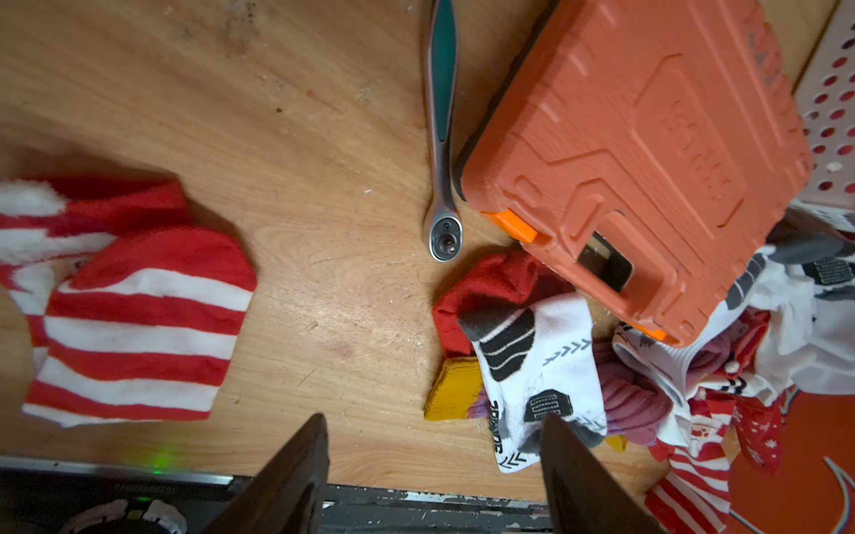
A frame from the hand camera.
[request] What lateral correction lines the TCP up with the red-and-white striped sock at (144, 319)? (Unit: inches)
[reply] Left 6.1 inches
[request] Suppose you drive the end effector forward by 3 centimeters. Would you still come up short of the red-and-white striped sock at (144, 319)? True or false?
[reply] True
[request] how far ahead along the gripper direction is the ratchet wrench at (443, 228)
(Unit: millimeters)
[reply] About 124 millimeters
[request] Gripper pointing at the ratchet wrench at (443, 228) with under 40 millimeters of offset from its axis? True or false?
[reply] True
